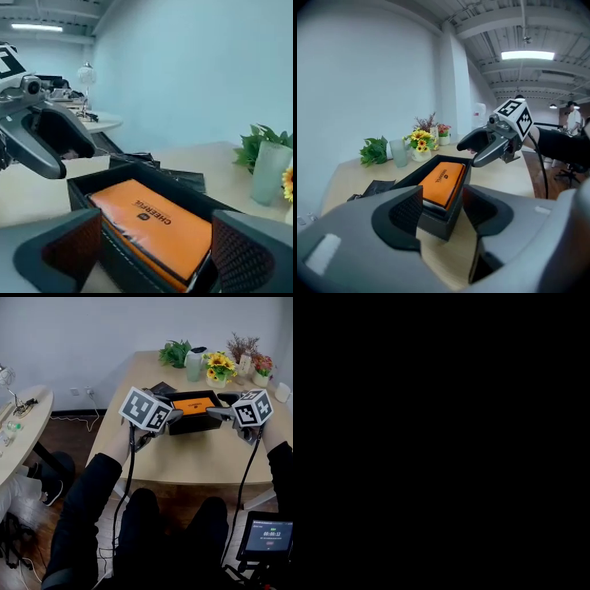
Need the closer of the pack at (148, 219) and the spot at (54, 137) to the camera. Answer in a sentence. The pack at (148, 219) sits closer.
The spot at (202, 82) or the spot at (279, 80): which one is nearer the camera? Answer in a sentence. Pretty sure it's the spot at (279, 80).
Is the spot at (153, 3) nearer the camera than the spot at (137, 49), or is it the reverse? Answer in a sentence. That's the spot at (153, 3).
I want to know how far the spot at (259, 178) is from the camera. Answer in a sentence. It's roughly 32.1 centimetres from the lens.
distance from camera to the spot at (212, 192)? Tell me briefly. Around 37.4 centimetres.
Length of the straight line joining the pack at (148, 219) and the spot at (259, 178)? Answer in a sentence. They're about 30.3 centimetres apart.
